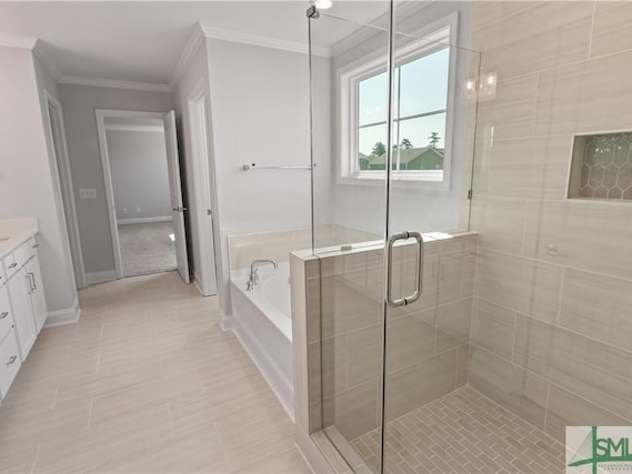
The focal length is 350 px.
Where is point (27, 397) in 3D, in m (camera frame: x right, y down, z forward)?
(-1.75, 0.98, 2.15)

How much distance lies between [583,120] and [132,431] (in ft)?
8.74

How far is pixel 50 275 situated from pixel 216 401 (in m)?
2.10

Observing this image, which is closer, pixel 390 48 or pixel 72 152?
pixel 390 48

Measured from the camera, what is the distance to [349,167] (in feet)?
7.40

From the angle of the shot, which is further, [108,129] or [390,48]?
[108,129]

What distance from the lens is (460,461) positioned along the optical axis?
161 cm

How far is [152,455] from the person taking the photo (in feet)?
5.61

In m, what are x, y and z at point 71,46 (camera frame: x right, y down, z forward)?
(-2.00, -1.57, 2.90)

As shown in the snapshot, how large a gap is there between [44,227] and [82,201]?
1.23 meters

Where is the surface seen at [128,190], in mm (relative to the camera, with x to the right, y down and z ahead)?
(-4575, -1140, 8593)

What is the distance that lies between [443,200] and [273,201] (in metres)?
1.49

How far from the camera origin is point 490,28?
5.84 feet

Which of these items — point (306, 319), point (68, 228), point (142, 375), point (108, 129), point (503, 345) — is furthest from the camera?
point (108, 129)

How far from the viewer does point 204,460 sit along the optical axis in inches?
66.0

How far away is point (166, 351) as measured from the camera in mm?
2674

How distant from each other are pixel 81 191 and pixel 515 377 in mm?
4622

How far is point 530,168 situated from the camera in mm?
1694

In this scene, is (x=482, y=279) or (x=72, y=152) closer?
(x=482, y=279)

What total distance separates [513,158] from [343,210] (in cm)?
98

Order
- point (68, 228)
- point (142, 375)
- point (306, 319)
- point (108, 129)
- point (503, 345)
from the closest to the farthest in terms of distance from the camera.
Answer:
point (306, 319), point (503, 345), point (142, 375), point (68, 228), point (108, 129)

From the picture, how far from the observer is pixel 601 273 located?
58.3 inches

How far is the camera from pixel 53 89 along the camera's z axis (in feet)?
11.6
